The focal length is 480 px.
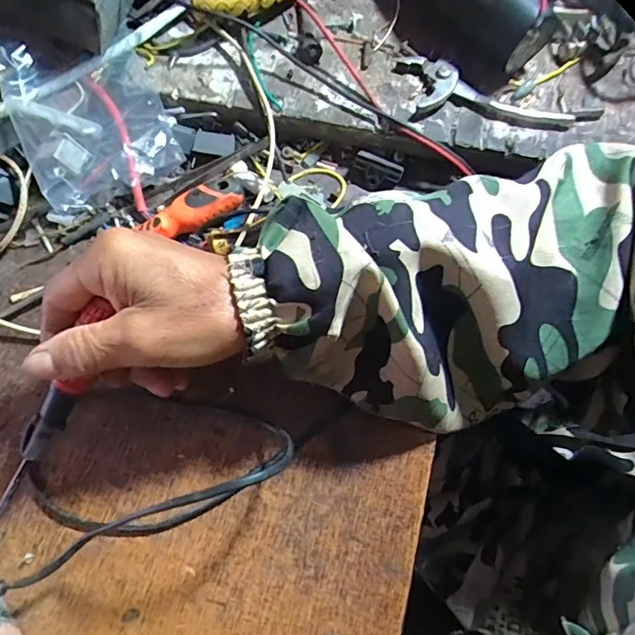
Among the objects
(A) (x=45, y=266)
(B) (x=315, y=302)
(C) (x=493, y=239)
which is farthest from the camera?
(A) (x=45, y=266)

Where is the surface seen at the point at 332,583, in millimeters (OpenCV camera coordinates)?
(9, 158, 286)

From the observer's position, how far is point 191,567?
28.9 cm

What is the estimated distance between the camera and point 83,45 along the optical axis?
1.192ft

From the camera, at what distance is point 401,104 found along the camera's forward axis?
0.361 metres

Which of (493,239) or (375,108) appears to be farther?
(375,108)

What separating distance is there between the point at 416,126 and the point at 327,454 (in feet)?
0.787

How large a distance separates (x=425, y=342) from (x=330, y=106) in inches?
7.73

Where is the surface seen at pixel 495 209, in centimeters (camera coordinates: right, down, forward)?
(10.4, -6.3, 28.2)

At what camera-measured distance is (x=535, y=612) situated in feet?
1.390

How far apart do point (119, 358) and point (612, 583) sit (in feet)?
1.037

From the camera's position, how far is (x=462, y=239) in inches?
10.30

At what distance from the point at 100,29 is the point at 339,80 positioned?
175 millimetres

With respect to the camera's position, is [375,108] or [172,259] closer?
[172,259]

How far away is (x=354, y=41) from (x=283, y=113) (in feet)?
0.298

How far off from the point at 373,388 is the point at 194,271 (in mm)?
123

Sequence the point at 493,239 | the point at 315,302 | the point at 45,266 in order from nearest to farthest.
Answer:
the point at 315,302 → the point at 493,239 → the point at 45,266

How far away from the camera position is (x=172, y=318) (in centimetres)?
23.4

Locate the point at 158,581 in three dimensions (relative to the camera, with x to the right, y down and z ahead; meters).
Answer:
(-0.094, 0.156, 0.286)

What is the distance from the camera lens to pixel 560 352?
28.6 centimetres

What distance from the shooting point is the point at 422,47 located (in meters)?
0.372

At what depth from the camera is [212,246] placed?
331 mm

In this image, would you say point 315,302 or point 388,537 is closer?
point 315,302
